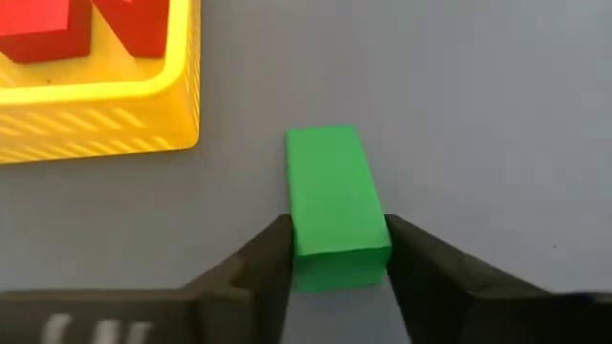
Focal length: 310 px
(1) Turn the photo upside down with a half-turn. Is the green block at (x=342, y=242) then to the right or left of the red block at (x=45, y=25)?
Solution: left
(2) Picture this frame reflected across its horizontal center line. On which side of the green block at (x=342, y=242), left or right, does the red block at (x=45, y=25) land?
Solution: left
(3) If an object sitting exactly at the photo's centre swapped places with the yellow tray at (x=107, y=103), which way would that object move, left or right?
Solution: left
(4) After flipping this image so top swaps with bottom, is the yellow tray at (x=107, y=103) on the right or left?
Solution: left
